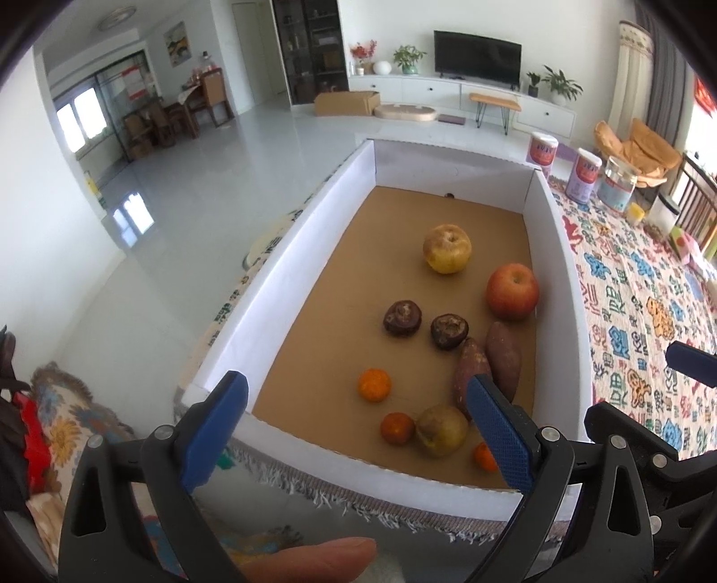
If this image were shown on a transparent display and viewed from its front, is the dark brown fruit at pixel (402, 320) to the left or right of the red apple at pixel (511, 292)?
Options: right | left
left
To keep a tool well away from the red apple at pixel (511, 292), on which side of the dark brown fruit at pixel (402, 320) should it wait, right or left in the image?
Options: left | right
left
